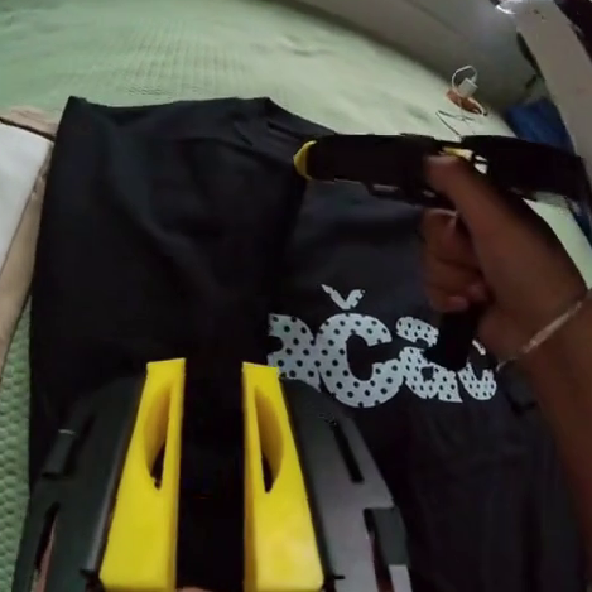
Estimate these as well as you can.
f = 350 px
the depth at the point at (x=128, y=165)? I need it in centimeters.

~35.3 cm

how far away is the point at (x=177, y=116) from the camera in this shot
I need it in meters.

~0.437 m

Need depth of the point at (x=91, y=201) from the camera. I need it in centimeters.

~30.8 cm

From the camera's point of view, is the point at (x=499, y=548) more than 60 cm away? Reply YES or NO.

NO

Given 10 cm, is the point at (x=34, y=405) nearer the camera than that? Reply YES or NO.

NO

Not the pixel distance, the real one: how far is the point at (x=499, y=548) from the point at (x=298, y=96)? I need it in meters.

~0.801 m

